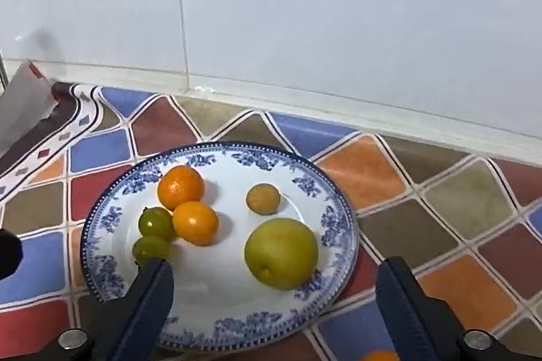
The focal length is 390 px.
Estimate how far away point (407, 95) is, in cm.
34.8
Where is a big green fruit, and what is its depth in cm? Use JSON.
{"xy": [281, 248], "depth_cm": 24.2}
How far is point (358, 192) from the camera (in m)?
0.347
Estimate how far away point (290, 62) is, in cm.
36.9
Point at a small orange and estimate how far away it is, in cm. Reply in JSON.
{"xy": [180, 185], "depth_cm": 30.3}
